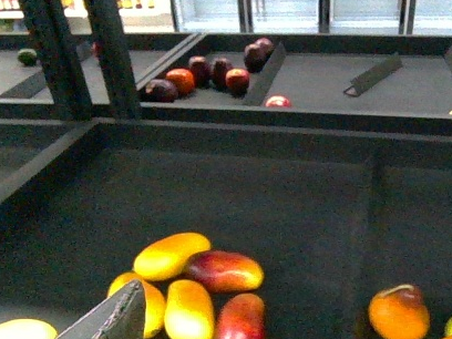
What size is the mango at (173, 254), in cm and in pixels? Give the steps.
Actual span ≈ 12.0 cm
Opposite edges: (137, 273), (207, 238)
Span in pixels = √((207 - 137)² + (273 - 238)²) = 78 px
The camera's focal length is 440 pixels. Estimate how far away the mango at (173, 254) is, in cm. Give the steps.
Depth = focal length · actual span / span in pixels = 440 · 12.0 / 78 = 67.7 cm
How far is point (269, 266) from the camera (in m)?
0.717
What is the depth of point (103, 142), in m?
1.043
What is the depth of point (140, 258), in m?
0.671
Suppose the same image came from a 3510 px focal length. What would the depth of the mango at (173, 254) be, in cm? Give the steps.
Depth = focal length · actual span / span in pixels = 3510 · 12.0 / 78 = 540.0 cm
